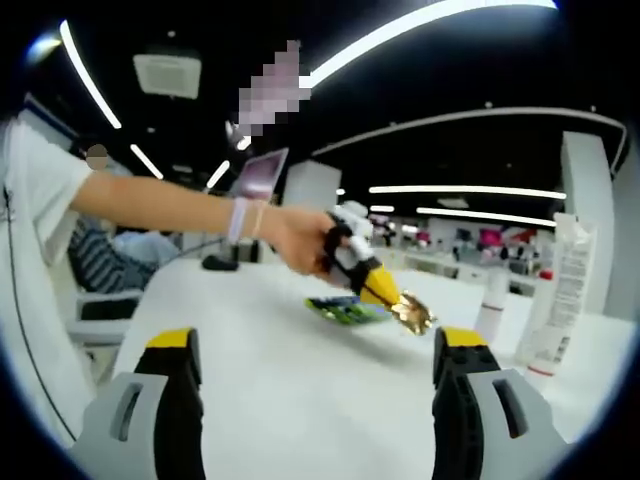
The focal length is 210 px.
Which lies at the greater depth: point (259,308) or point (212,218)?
Point (259,308)
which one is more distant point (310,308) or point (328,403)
Point (310,308)
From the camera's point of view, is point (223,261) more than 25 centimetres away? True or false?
True
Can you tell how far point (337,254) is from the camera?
25.8 centimetres
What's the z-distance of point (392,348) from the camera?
23.5 centimetres
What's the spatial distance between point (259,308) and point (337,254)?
15.4 centimetres
